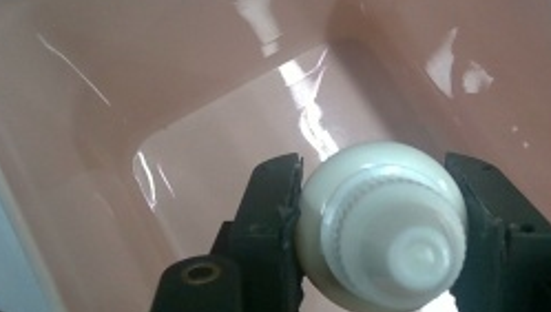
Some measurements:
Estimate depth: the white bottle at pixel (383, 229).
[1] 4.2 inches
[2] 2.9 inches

[2] 2.9 inches

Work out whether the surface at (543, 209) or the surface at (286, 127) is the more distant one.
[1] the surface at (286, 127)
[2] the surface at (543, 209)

[1] the surface at (286, 127)

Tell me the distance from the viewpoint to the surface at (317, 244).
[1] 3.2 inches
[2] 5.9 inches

[1] 3.2 inches

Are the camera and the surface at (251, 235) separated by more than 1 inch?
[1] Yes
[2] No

[1] Yes

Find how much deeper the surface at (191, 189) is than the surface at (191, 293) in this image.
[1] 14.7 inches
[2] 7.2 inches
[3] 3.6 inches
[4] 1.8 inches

[2] 7.2 inches

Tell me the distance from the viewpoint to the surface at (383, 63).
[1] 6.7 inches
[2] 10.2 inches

[2] 10.2 inches

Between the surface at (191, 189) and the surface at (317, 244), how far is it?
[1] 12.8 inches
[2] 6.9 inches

[2] 6.9 inches

